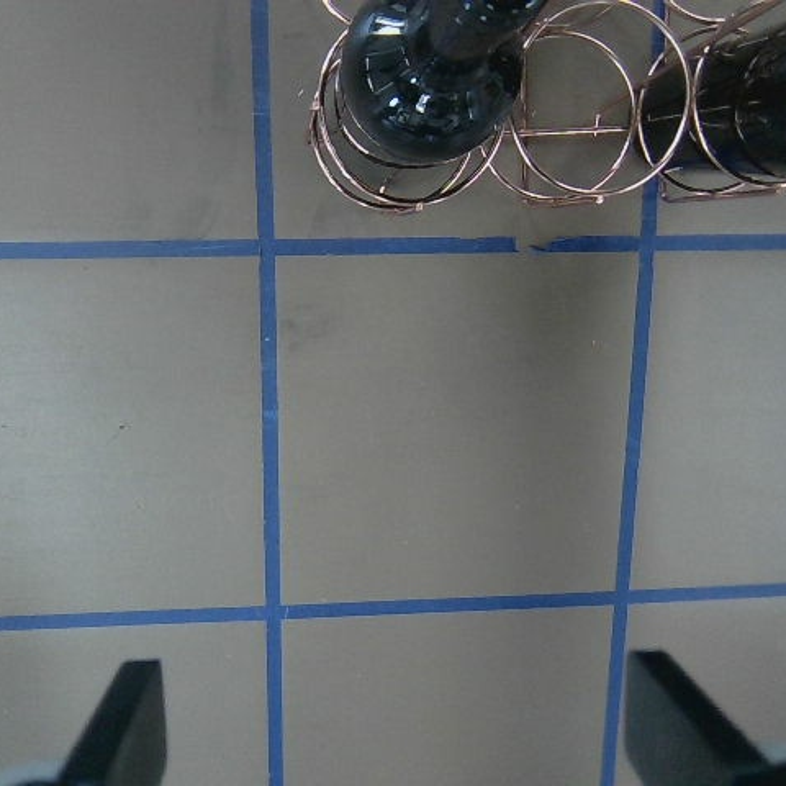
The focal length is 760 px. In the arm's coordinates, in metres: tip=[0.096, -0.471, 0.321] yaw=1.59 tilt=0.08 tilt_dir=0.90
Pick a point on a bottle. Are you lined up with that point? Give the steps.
Bottle: at (429, 66)
Where the gripper would land: (323, 414)
Error right in the picture: about 0.032 m
Error up in the picture: about 0.155 m
Picture right, in the arm's axes = (cos(yaw), sin(yaw)) = (cos(1.59), sin(1.59)) = (-0.019, 1.000)
Picture up, in the arm's axes = (-sin(yaw), cos(yaw)) = (-1.000, -0.019)
Move = error right * picture right + error up * picture up = 0.032 * (-0.019, 1.000) + 0.155 * (-1.000, -0.019) = (-0.156, 0.029) m
New position = tip + move = (0.096, -0.471) + (-0.156, 0.029) = (-0.060, -0.442) m
Distance to move = sqrt((-0.156)^2 + 0.029^2) = 0.159 m
Lined up (within 0.02 m)? 0.159 >= 0.02, so no
